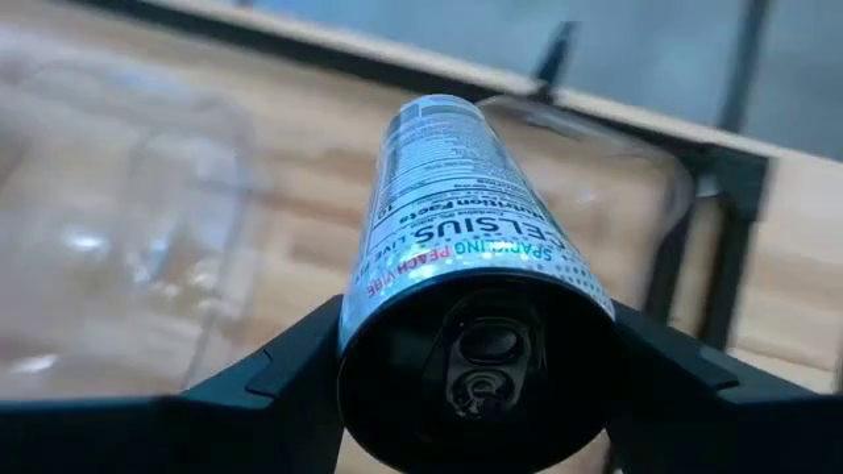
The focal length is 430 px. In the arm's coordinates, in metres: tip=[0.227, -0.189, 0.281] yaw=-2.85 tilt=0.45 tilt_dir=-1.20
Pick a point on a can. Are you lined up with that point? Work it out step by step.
Can: at (478, 348)
Going straight down, the gripper lands at: (470, 309)
Gap right in the picture ≈ 0.000 m
Gap up in the picture ≈ -0.005 m
Picture right, in the arm's axes = (cos(yaw), sin(yaw)) = (cos(-2.85), sin(-2.85)) = (-0.958, -0.287)
Picture up, in the arm's axes = (-sin(yaw), cos(yaw)) = (0.287, -0.958)
Move = gap right · picture right + gap up · picture up = 0.000 · (-0.958, -0.287) + (-0.005) · (0.287, -0.958) = (-0.001, 0.005) m
Target = tip + move = (0.227, -0.189) + (-0.001, 0.005) = (0.226, -0.184) m
Length of the move = √((-0.001)² + 0.005²) = 0.005 m
Lined up (within 0.02 m)? 0.005 < 0.02, so yes
